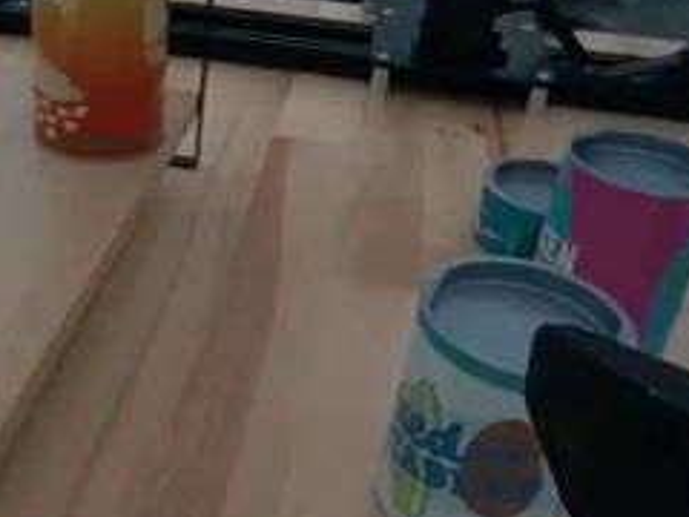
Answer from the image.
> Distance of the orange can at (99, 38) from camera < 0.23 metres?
nope
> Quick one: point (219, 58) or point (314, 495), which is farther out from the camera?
point (219, 58)
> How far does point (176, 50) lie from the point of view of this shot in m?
around 0.688 metres
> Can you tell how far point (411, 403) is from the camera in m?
around 0.307 metres
